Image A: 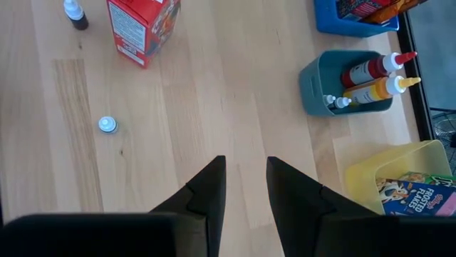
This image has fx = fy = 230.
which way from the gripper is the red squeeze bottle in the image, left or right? right
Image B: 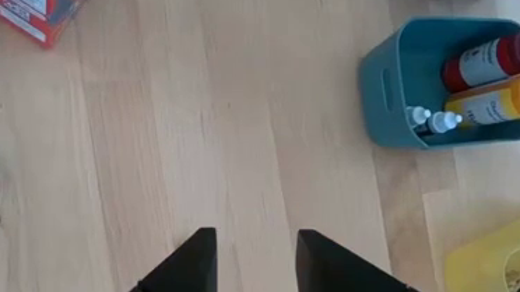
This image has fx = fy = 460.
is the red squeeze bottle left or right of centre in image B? right
